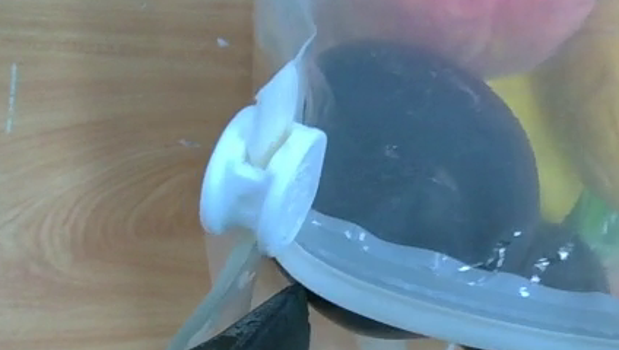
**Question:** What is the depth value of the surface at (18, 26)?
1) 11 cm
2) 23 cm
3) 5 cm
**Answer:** 2)

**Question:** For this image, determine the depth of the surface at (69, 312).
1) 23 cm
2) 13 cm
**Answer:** 1)

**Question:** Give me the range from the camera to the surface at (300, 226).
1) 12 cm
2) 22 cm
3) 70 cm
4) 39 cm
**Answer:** 1)

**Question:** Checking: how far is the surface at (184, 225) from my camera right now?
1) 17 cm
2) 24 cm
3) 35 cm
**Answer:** 2)

